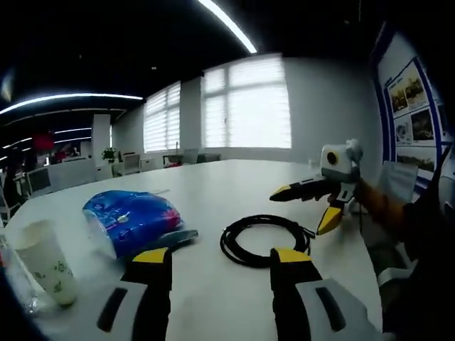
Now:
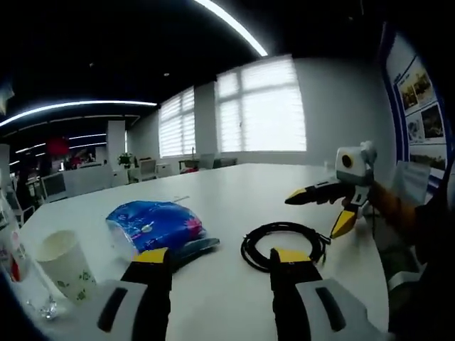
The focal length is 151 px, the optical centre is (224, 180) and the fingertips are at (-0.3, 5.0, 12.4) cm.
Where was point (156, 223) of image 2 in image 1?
[133, 213]
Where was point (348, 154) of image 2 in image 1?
[333, 151]
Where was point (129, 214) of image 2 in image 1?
[105, 203]
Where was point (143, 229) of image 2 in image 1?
[119, 220]
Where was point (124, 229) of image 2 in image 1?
[99, 219]
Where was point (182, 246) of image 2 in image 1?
[158, 238]
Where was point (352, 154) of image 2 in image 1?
[337, 152]
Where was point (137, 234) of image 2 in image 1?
[113, 224]
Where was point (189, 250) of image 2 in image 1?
[166, 242]
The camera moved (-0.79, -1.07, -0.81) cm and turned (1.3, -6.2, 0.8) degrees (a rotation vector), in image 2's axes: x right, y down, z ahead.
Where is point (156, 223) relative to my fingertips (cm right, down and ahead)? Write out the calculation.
In image 1: (133, 213)
Lens distortion: too large to triangulate
Estimated depth ≈ 20.2 cm
Right of the camera ≈ -10.0 cm
Down from the camera ≈ 6.4 cm
From the fingertips = (right, down, depth) - fingertips = (-10.0, 6.4, 20.2) - (-0.3, 5.0, 12.4) = (-9.7, 1.4, 7.8) cm
Between the fingers? no
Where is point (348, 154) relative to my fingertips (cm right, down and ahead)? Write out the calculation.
In image 1: (333, 151)
Lens distortion: too large to triangulate
Estimated depth ≈ 19.8 cm
Right of the camera ≈ 22.3 cm
Down from the camera ≈ -4.7 cm
From the fingertips = (right, down, depth) - fingertips = (22.3, -4.7, 19.8) - (-0.3, 5.0, 12.4) = (22.6, -9.7, 7.4) cm
Between the fingers? no
